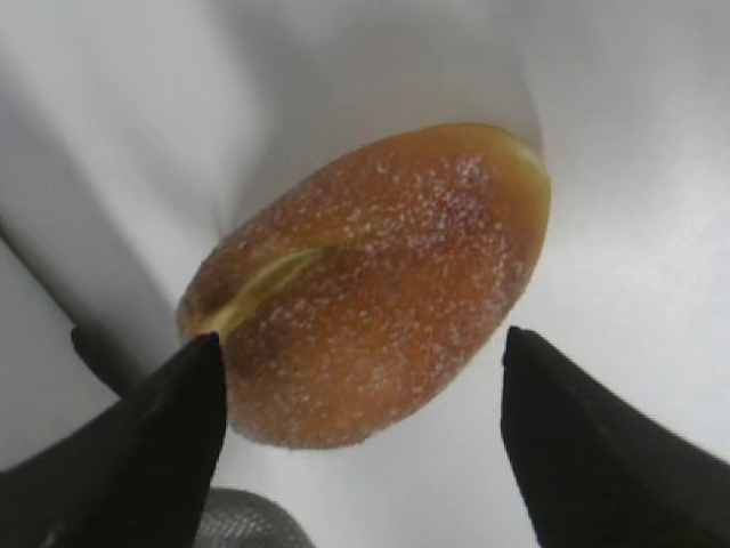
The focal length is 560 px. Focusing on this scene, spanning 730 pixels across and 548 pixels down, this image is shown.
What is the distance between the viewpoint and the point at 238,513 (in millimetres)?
145

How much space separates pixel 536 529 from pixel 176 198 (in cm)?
15.2

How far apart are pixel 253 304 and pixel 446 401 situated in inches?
3.77

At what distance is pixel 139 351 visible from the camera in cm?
24.6

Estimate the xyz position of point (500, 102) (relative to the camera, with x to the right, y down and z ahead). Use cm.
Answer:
(3.4, -3.9, 14.3)

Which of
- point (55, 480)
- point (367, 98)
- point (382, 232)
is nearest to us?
point (55, 480)

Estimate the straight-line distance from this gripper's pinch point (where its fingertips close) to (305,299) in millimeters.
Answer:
20

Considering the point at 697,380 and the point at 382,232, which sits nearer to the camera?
the point at 382,232

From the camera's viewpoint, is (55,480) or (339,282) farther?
(339,282)

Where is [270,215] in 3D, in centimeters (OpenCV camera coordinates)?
(-2.3, -0.9, 13.2)

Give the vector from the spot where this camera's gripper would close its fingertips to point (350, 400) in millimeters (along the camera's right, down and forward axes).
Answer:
(-3, 8, 7)

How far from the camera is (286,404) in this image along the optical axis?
0.133m

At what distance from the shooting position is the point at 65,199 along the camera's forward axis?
0.218 meters

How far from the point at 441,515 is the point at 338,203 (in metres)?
0.159

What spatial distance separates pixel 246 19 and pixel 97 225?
0.108 meters

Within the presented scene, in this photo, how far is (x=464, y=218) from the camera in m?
0.122

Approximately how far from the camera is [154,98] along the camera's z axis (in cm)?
18.1

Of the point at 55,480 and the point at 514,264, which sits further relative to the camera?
the point at 514,264

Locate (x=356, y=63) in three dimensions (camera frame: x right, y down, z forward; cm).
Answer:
(-0.3, -5.1, 15.2)

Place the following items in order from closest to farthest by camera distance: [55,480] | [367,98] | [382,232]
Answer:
[55,480], [382,232], [367,98]

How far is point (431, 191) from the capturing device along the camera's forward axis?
0.122 meters

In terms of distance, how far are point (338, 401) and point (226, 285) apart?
0.121 ft

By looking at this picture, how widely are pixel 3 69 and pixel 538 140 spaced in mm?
185

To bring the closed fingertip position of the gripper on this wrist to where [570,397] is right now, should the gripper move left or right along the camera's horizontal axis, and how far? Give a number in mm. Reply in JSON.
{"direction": "right", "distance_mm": 34}

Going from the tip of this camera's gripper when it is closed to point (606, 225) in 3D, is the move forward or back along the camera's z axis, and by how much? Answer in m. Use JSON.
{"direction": "forward", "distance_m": 0.027}

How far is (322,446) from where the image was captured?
0.140 meters

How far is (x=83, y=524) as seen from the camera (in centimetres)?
6.2
